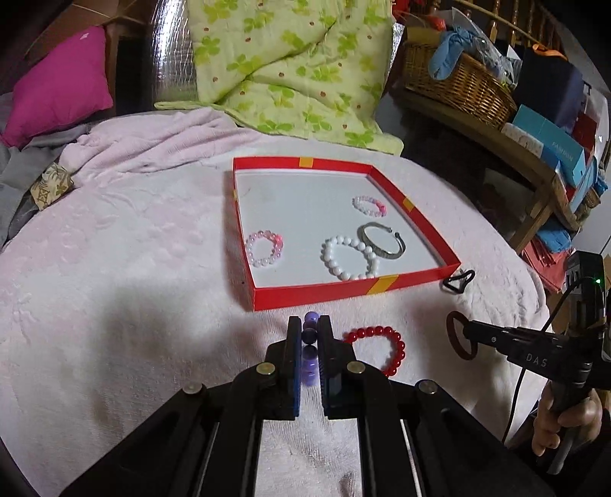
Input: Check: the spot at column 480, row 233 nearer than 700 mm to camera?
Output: Yep
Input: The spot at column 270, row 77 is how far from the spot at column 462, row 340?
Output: 869 mm
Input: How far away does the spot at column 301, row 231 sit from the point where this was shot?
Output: 276 mm
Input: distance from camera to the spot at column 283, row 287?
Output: 182 mm
